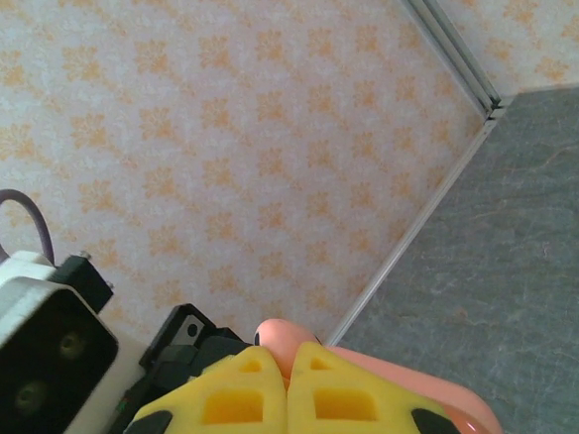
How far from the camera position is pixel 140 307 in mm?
641

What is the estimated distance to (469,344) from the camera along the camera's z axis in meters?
0.516

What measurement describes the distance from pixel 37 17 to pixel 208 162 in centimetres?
29.6

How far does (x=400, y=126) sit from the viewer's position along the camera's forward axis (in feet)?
2.513

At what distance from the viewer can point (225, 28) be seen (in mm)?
607

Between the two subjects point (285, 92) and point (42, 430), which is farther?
point (285, 92)

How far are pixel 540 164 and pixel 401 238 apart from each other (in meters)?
0.300

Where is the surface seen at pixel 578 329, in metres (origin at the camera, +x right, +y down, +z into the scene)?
(0.327, 0.127, 0.433)

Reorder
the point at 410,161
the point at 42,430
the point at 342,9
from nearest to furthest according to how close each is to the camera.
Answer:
1. the point at 42,430
2. the point at 342,9
3. the point at 410,161

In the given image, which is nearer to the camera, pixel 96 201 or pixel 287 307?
pixel 96 201

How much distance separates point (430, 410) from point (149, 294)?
0.642 m

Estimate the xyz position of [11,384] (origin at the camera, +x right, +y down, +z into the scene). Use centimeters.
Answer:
(-8.2, 4.9, 11.2)

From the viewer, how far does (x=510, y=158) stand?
2.174 feet

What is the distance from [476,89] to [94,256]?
78.3cm

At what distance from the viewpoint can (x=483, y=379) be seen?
47.6 cm

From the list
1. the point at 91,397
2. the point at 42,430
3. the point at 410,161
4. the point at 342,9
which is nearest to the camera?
the point at 42,430

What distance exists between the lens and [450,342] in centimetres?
53.9

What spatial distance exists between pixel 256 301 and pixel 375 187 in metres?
0.321

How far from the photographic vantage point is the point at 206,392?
0.227ft

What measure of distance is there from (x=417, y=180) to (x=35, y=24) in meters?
0.699

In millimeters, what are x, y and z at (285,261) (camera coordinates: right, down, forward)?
(-9, 83, 727)

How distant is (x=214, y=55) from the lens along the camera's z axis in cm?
60.9

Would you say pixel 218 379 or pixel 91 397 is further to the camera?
pixel 91 397
